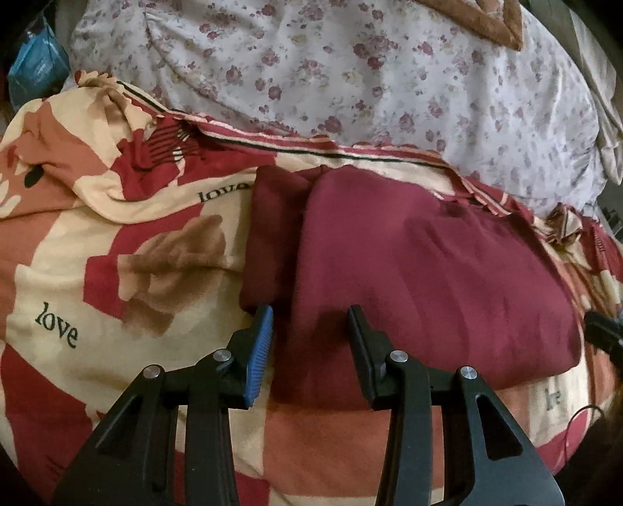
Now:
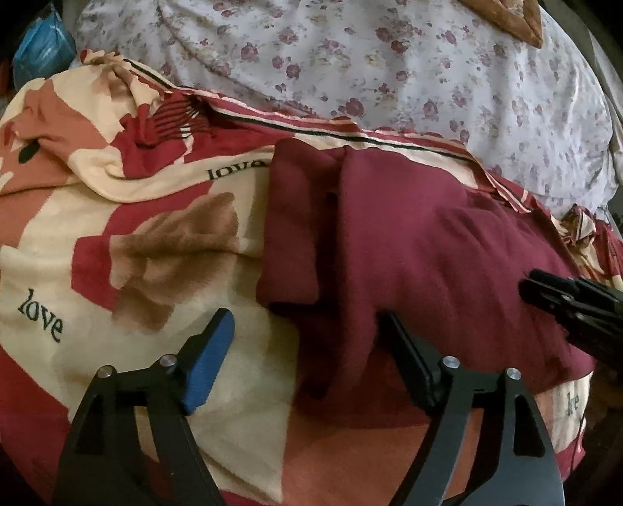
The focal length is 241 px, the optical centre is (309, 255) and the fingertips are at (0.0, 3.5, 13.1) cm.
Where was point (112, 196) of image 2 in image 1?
[115, 218]
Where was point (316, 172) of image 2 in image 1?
[291, 194]
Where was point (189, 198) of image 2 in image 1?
[183, 219]
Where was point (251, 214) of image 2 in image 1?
[236, 234]
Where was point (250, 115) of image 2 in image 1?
[236, 137]
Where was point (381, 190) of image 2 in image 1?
[346, 211]
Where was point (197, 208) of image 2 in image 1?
[191, 229]
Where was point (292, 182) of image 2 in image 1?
[270, 204]
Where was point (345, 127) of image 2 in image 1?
[324, 144]
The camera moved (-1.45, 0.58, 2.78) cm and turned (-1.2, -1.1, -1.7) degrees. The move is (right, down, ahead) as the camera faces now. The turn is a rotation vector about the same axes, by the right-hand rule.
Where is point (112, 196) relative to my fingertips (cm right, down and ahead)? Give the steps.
Match in image 1: (115, 218)
Lens distortion: too large to triangulate
Depth by eye ≈ 15.5 cm
Right of the camera ≈ -17.4 cm
Down from the camera ≈ -5.2 cm
Offset = (right, down, depth) - fingertips = (-17.4, -5.2, 15.5) - (0.0, 3.5, 13.1) = (-17.4, -8.7, 2.4) cm
Between the fingers? no
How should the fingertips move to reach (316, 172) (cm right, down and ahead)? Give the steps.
Match in image 1: (291, 194)
Lens distortion: small
Corrected for the turn = (291, 194) rotated by (1.2, 1.1, 1.7) degrees = (297, 188)
Shift in x = 297 - 316 = -19 px
Pixels from centre = 297 - 309 = -12 px
Depth = (focal length × move right - pixels from centre × move ahead) / shift = (241 × (-1.45) - (-12) × 2.78) / (-19) = (-349.45 - (-33.36)) / (-19) = -316.09 / (-19) = 16.6 cm
Right of the camera ≈ 0.6 cm
Down from the camera ≈ -6.0 cm
Offset = (right, down, depth) - fingertips = (0.6, -6.0, 16.6) - (0.0, 3.5, 13.1) = (0.6, -9.5, 3.5) cm
Between the fingers? no
